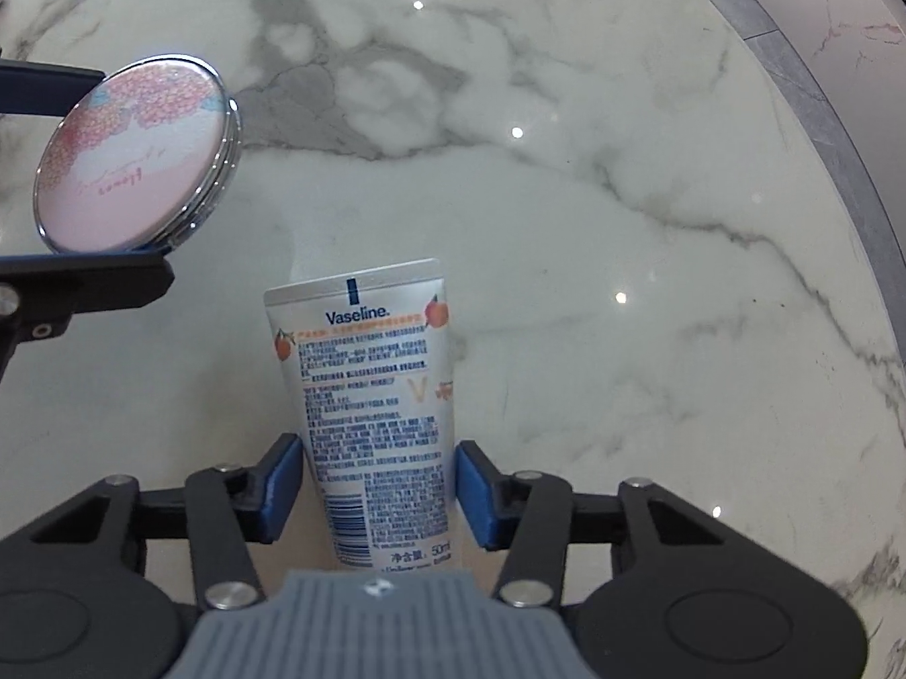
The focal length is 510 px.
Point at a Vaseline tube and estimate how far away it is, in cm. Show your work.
Location: (360, 343)
Edge pixels: (301, 436), (452, 408)
Span in the image = sqrt((452 - 301)**2 + (436 - 408)**2) = 154 px
True span ~ 4.2 cm
Distance from the camera = focal length * true span / span in the image = 510 * 4.2 / 154 = 13.9 cm
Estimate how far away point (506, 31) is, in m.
0.208
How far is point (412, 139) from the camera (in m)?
0.199
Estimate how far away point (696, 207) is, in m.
0.203
